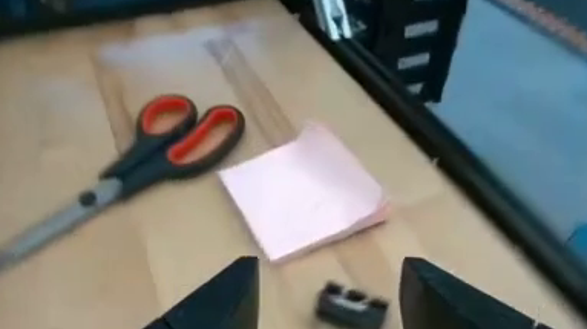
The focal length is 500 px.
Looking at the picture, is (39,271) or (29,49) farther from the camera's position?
(29,49)

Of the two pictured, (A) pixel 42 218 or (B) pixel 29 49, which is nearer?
(A) pixel 42 218

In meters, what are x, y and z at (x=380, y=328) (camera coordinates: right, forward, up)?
(0.041, 0.232, -0.078)

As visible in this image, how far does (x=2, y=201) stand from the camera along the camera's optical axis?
0.287 metres

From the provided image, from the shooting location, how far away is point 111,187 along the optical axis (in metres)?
0.290

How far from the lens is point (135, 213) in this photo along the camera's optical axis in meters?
0.284

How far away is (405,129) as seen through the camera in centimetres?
36.1

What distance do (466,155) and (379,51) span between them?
305 millimetres

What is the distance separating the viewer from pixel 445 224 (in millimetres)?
290

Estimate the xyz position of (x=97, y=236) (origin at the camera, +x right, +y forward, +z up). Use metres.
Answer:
(-0.110, 0.270, -0.040)

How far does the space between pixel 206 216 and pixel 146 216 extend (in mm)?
35

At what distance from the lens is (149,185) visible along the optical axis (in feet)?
0.986

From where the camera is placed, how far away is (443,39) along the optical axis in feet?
2.059

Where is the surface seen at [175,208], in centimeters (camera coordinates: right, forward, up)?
(-6.9, 28.8, -2.6)

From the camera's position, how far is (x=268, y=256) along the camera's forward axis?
262 millimetres

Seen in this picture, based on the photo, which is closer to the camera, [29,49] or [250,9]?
[29,49]

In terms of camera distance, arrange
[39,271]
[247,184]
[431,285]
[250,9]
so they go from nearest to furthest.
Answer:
1. [431,285]
2. [39,271]
3. [247,184]
4. [250,9]

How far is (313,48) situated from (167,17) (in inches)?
5.62

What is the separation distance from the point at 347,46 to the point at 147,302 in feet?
0.946

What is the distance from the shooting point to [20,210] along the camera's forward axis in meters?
0.281

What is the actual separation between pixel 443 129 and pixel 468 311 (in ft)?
0.941

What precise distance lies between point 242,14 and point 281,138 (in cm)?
19.0

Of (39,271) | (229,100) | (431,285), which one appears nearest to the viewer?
(431,285)
